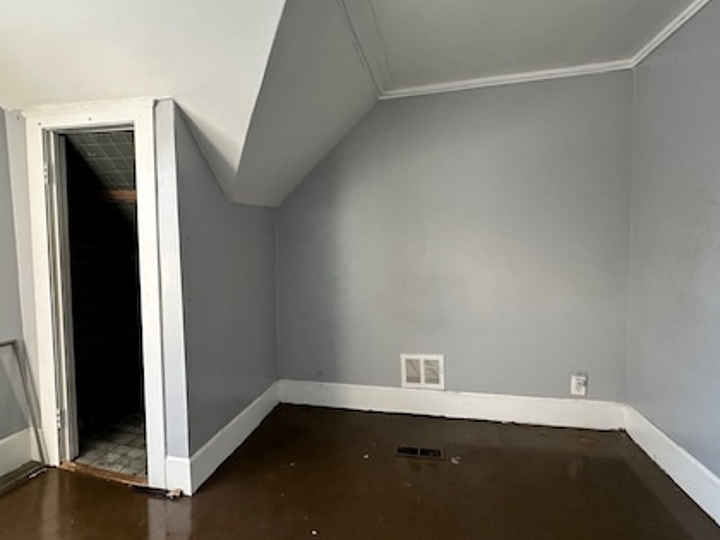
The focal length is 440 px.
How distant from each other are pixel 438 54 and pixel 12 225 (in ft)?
7.83

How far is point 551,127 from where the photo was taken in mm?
2784

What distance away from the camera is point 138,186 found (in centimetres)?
192

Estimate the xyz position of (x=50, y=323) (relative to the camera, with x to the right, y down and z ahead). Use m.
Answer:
(-1.60, 0.27, 2.07)

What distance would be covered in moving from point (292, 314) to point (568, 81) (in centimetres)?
226

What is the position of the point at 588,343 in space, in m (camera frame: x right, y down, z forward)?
(1.35, 0.45, 2.81)

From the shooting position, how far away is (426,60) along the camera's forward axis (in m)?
2.46

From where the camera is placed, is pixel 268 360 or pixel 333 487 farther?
pixel 268 360

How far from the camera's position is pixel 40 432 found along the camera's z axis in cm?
214

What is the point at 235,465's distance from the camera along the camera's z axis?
2242 millimetres

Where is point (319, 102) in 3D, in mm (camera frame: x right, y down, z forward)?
(-226, -870, 2264)

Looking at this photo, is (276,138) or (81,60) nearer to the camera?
(81,60)

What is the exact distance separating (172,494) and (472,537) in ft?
4.36

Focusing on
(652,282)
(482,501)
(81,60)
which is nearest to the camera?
(81,60)

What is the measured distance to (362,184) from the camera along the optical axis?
297 cm

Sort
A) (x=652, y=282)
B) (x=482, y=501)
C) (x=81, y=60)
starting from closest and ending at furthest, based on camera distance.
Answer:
(x=81, y=60), (x=482, y=501), (x=652, y=282)

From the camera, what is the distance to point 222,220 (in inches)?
91.4

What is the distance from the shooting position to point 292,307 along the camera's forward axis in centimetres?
309

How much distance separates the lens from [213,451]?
2161 mm

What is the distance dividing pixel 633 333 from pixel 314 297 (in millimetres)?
1930

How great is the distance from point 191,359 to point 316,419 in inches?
45.9

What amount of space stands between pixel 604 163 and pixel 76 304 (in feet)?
10.8

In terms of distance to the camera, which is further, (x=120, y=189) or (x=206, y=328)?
(x=120, y=189)
